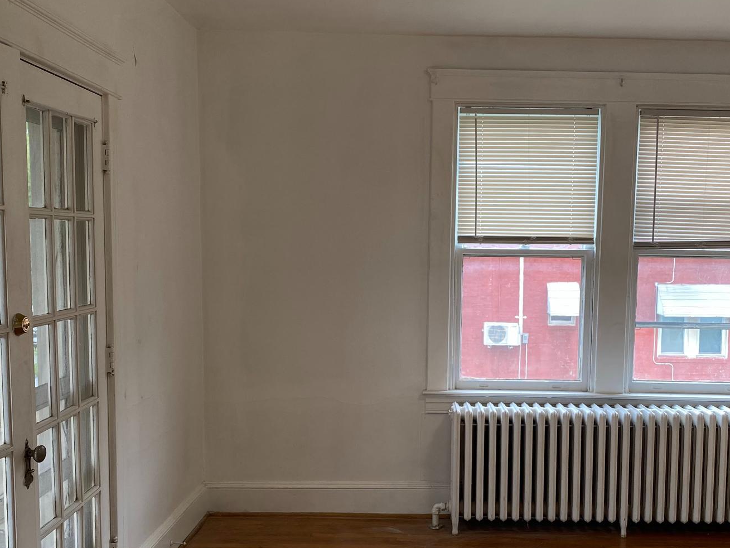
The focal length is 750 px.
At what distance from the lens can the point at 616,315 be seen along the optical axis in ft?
14.5

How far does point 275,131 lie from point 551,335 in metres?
2.07

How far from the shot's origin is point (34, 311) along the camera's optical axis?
2.68m

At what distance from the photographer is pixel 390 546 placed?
13.6 ft

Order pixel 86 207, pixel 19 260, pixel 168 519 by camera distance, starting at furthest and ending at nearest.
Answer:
pixel 168 519 → pixel 86 207 → pixel 19 260

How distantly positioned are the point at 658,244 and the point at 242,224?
2.51 metres

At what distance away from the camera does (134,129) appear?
11.8 feet

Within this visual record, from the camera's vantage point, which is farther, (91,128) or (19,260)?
(91,128)

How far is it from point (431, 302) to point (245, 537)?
174 cm

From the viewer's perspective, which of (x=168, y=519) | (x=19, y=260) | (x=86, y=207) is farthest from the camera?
(x=168, y=519)

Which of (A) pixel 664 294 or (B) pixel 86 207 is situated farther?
(A) pixel 664 294

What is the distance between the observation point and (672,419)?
165 inches

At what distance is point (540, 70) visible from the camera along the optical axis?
443 cm

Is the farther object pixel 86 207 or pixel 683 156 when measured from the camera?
pixel 683 156

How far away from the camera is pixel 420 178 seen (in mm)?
4511

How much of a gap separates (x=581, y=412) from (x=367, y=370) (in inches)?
51.9

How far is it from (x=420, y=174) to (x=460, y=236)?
0.44 metres

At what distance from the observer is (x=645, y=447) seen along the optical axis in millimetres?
4244

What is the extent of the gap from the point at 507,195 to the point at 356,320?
119cm

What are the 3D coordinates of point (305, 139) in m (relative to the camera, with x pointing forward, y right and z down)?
(4.56, -0.34, -0.79)

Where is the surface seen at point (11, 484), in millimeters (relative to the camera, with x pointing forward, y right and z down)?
(2438, -1113, 671)

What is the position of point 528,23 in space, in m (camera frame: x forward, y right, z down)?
(4.16, 0.91, -1.37)

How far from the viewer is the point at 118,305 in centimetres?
334
